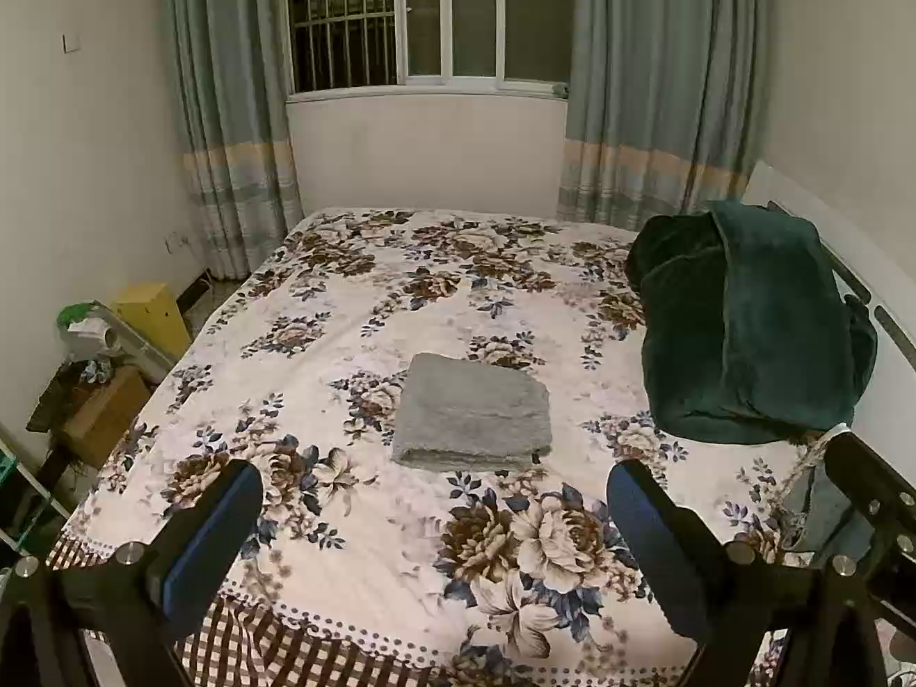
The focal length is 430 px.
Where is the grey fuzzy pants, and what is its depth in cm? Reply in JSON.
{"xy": [471, 411], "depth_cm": 81.3}
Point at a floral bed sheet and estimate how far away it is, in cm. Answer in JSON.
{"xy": [358, 296], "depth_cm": 125.1}
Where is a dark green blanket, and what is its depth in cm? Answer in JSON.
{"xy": [748, 323], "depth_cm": 75.4}
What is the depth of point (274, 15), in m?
1.454
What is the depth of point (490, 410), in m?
0.820
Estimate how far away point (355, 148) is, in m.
1.863
